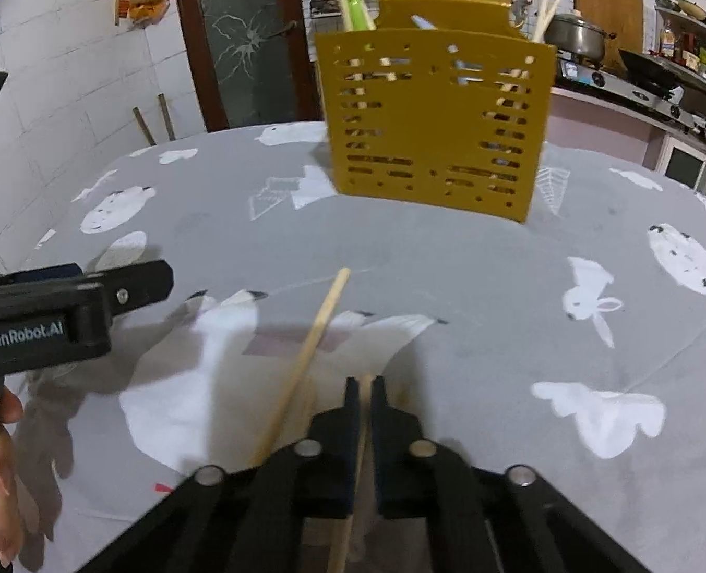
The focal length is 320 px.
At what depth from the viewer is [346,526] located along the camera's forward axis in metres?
0.09

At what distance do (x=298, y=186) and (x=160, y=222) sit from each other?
0.13 meters

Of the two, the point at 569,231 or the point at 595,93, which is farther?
the point at 595,93

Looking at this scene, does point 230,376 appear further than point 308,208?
No

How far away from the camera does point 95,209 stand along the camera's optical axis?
316mm

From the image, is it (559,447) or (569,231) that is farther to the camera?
(569,231)

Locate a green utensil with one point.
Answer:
(359,10)

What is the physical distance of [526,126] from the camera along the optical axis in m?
0.16

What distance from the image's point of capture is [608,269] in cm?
16.3

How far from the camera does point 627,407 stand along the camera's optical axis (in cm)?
10.2

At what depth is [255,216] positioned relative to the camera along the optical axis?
23.6 centimetres

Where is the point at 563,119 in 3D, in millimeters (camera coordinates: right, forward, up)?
(672, 770, 552)

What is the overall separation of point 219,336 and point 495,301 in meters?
0.15

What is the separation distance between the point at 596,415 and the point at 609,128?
1.17 meters

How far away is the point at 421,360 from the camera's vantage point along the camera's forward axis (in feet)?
0.45

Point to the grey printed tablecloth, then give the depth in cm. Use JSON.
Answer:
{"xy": [466, 283], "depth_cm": 16.8}

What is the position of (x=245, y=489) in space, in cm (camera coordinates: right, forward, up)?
(-2.5, 5.9, -4.6)

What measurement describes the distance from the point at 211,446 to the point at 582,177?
361mm

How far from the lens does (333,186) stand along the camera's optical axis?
0.837 ft
